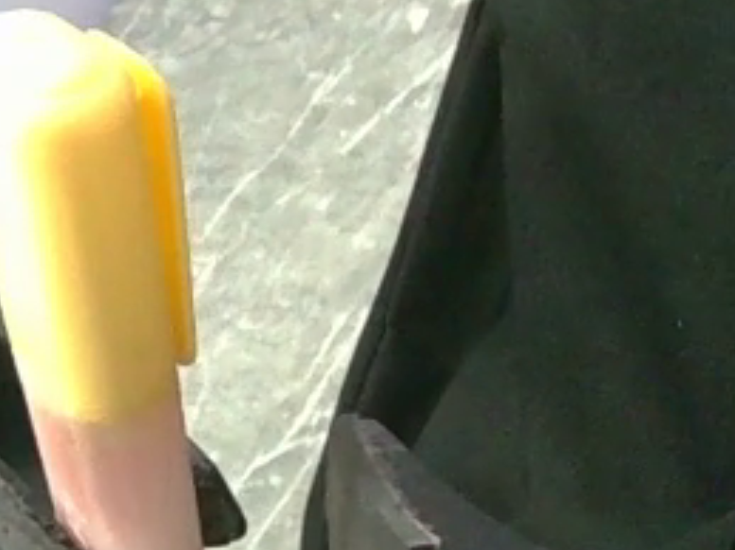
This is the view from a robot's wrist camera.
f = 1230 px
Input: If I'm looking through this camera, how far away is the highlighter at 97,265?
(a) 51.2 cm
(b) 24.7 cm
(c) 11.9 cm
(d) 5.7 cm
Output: c
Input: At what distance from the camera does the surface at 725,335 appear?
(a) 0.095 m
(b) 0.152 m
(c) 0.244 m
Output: c
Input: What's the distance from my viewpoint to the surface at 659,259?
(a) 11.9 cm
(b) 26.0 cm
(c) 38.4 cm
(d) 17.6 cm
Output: b
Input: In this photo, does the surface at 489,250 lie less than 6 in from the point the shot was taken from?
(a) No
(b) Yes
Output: a
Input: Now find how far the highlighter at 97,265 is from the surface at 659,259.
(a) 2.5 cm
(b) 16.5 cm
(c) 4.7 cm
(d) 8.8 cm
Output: b
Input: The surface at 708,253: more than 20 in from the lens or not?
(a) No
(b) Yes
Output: a
